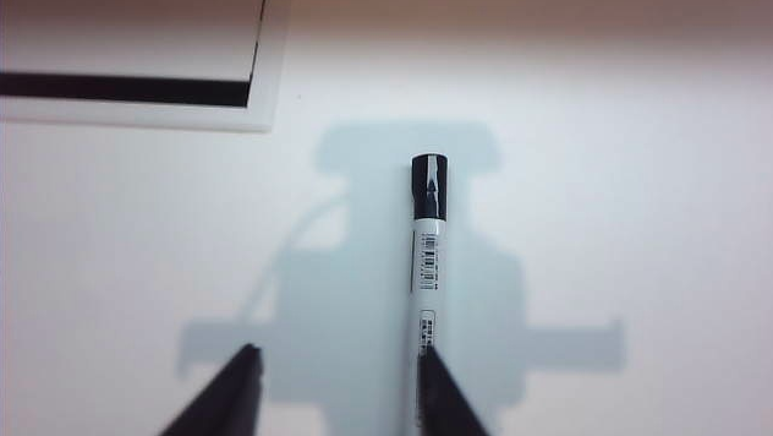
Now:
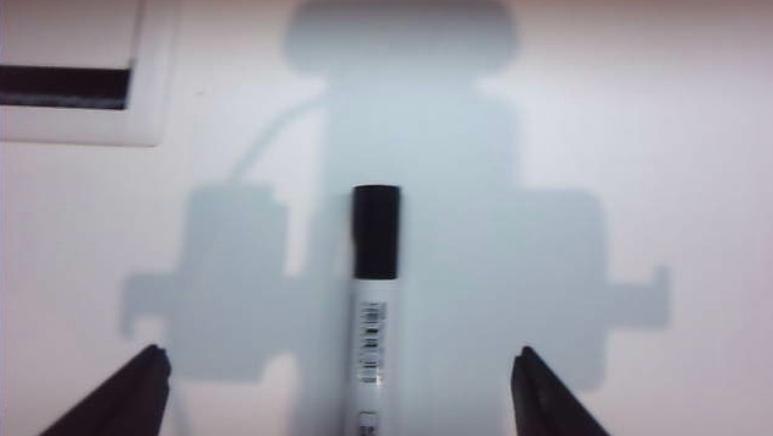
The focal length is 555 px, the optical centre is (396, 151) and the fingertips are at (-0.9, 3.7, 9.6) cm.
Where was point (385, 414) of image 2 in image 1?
[439, 318]
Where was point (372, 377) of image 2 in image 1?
[430, 285]
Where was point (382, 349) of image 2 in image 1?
[436, 266]
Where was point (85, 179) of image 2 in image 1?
[215, 154]
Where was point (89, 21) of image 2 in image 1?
[221, 49]
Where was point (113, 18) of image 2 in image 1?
[237, 48]
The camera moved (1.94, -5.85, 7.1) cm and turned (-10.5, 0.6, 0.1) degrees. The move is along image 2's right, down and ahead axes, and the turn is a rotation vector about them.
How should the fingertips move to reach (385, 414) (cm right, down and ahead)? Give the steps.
Match in image 1: (439, 318)
Lens distortion: small
Corrected for the turn = (439, 318) rotated by (10.5, -0.6, -0.1) degrees = (432, 212)
Parallax in y = 212 - 414 = -202 px
Pixels from centre = 212 - 151 = 61 px
Depth = (focal length · move down - pixels from centre · move ahead) / parallax = (555 · (-5.85) - 61 · 7.1) / (-202) = (-3246.75 - 433.1) / (-202) = -3679.85 / (-202) = 18.2 cm
Right of the camera = (x - centre x) · depth / focal length = (385 - 396) · 18.2 / 555 = -0.4 cm
Down from the camera = (y - centre y) · depth / focal length = (414 - 151) · 18.2 / 555 = 8.6 cm
Offset = (right, down, depth) - fingertips = (-0.4, 8.6, 18.2) - (-0.9, 3.7, 9.6) = (0.5, 4.9, 8.6) cm
Would the fingertips close on that exact spot? no
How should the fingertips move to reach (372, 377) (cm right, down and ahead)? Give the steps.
Match in image 1: (430, 285)
Lens distortion: small
Corrected for the turn = (430, 285) rotated by (10.5, -0.6, -0.1) degrees = (423, 181)
Parallax in y = 181 - 377 = -196 px
Pixels from centre = 181 - 151 = 30 px
Depth = (focal length · move down - pixels from centre · move ahead) / parallax = (555 · (-5.85) - 30 · 7.1) / (-196) = (-3246.75 - 213) / (-196) = -3459.75 / (-196) = 17.7 cm
Right of the camera = (x - centre x) · depth / focal length = (372 - 396) · 17.7 / 555 = -0.8 cm
Down from the camera = (y - centre y) · depth / focal length = (377 - 151) · 17.7 / 555 = 7.2 cm
Offset = (right, down, depth) - fingertips = (-0.8, 7.2, 17.7) - (-0.9, 3.7, 9.6) = (0.1, 3.5, 8.1) cm
Would the fingertips close on that exact spot? no
